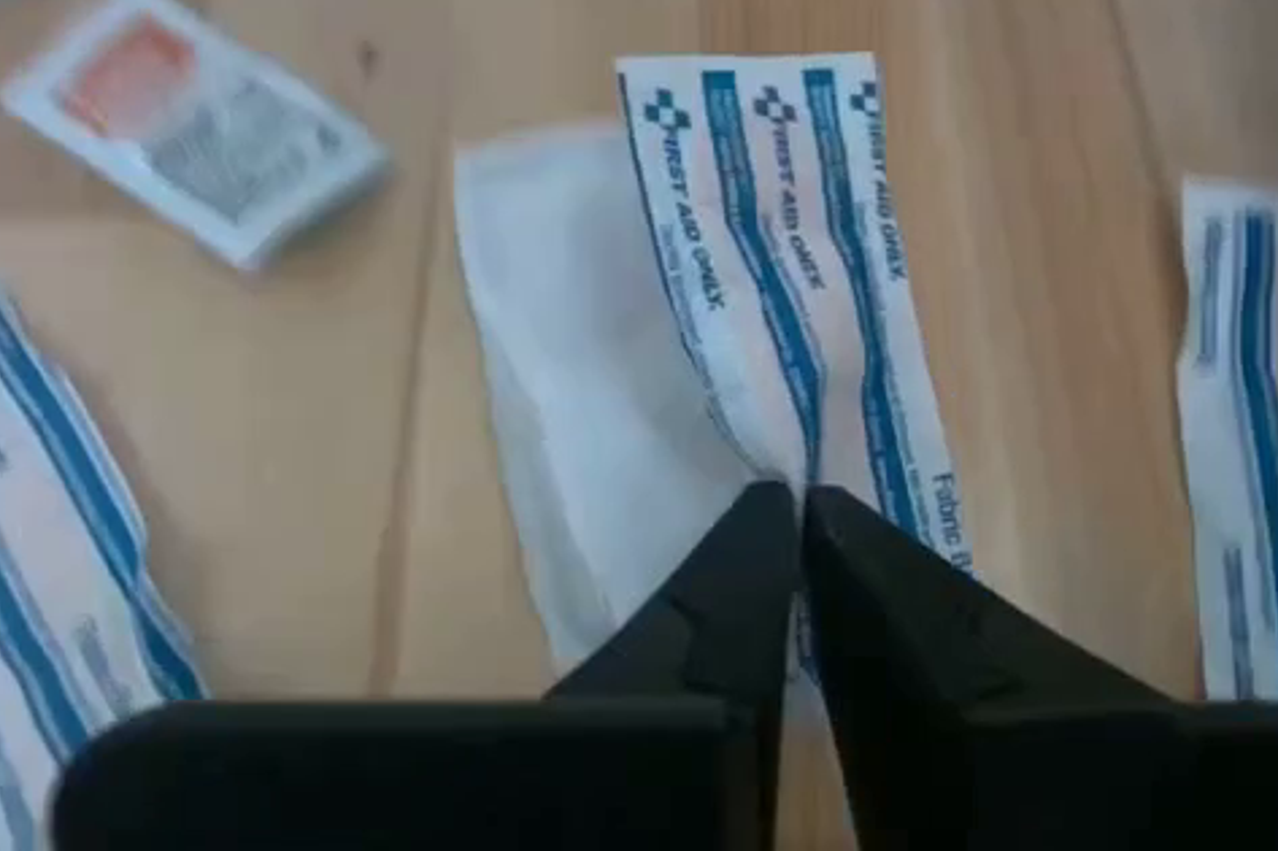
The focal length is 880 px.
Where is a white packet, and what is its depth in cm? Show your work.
Position in the image: (187, 117)
Opposite edges: (143, 204), (247, 52)
Size in pixels = √((247 − 143)² + (204 − 52)²) = 184 px
Physical size ≈ 3.1 cm
Distance = focal length × physical size / size in pixels = 880 × 3.1 / 184 = 14.8 cm
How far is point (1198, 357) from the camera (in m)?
0.13
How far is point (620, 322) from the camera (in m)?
0.13
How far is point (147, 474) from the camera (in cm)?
12.4
